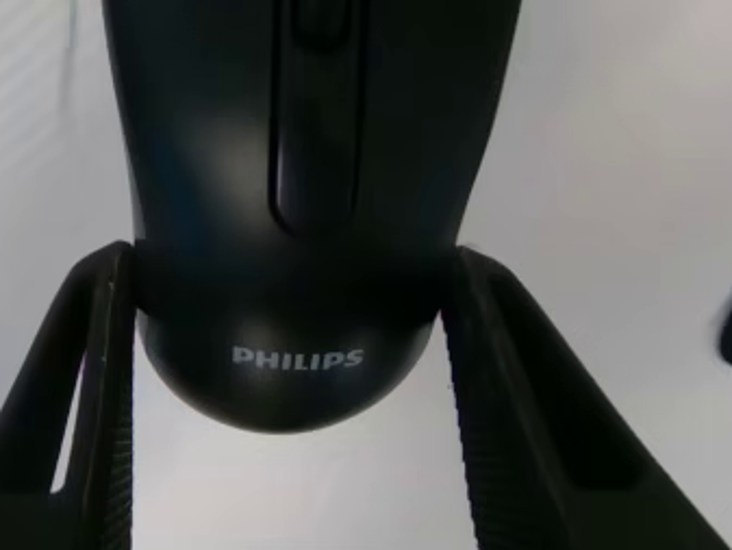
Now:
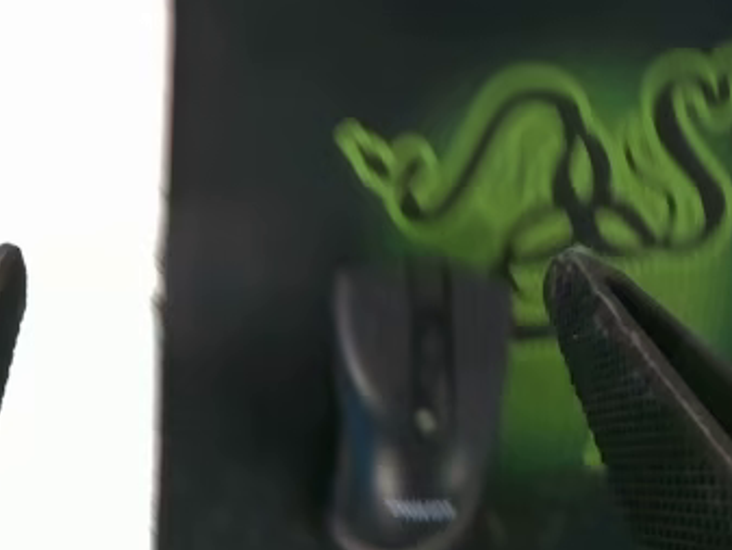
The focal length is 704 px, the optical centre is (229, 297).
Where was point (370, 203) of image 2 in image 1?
out of view
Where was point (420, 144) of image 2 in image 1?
out of view
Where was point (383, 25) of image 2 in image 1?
out of view
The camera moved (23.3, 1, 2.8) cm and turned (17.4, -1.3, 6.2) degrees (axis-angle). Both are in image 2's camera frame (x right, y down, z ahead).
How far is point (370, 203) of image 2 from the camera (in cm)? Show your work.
Same point in image 1: out of view, so can't triangulate
Depth by eye: about 16.2 cm
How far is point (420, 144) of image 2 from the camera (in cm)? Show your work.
Same point in image 1: out of view, so can't triangulate
Depth by eye: about 16.1 cm
